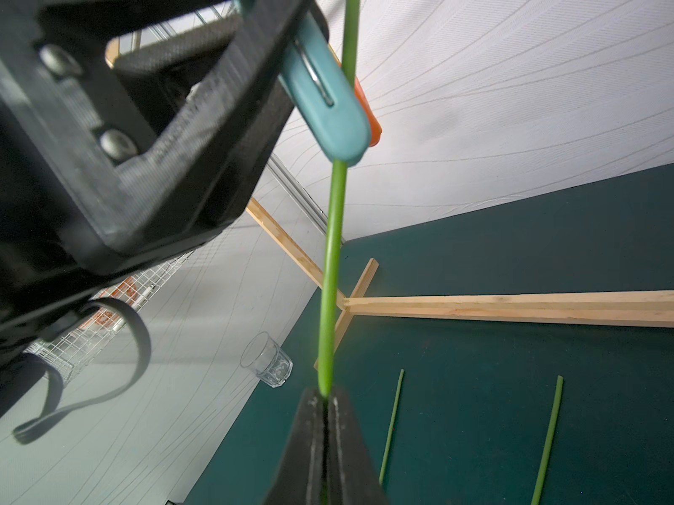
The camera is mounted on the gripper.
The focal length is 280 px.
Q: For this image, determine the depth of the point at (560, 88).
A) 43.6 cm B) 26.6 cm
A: A
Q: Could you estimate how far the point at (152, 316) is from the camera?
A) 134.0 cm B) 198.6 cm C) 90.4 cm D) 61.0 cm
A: D
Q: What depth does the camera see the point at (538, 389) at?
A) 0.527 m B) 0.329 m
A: B
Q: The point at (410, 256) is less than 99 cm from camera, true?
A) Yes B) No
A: A
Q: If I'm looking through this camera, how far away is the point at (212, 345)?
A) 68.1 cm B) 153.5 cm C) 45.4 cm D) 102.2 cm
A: A
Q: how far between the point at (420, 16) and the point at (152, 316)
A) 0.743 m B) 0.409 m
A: A
